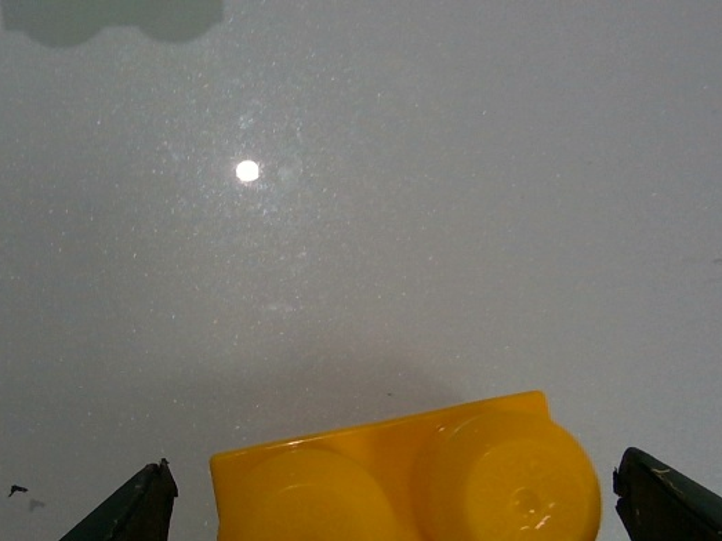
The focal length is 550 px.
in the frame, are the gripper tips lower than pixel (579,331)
Yes.
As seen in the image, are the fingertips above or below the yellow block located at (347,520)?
Above.
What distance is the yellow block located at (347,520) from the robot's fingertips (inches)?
~1.0 in.
